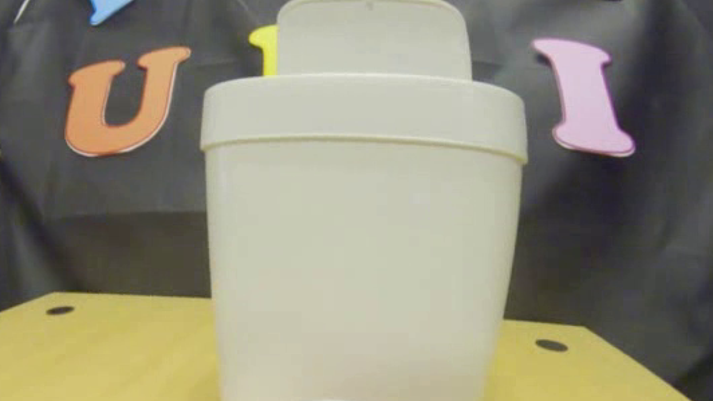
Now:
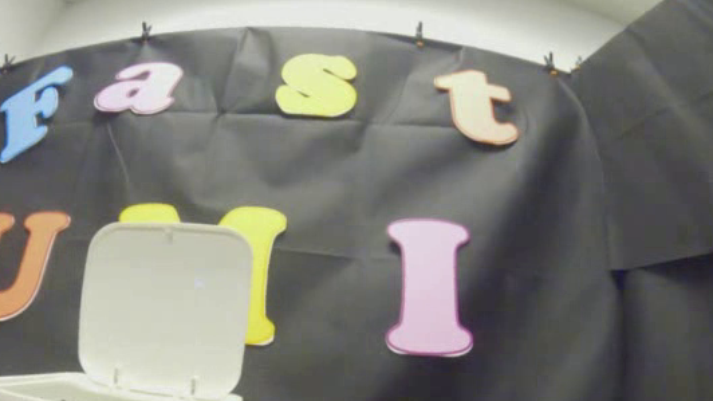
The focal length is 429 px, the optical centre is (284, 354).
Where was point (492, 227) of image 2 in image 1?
[625, 57]
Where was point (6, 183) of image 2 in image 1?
[104, 39]
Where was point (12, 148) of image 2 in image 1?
[103, 11]
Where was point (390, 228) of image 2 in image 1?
[535, 43]
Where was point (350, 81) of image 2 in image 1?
out of view
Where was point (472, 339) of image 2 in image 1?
[634, 144]
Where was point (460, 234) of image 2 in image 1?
[601, 55]
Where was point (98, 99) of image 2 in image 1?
out of view
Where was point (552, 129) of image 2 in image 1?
out of view
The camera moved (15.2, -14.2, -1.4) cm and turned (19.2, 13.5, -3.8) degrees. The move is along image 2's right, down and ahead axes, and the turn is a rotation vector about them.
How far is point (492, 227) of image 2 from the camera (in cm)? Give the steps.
Same point in image 1: (625, 57)
Lens distortion: too large to triangulate
Depth ≈ 75.5 cm
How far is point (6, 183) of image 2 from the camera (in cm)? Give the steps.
Same point in image 1: (104, 39)
Lens distortion: too large to triangulate
Depth ≈ 83.6 cm
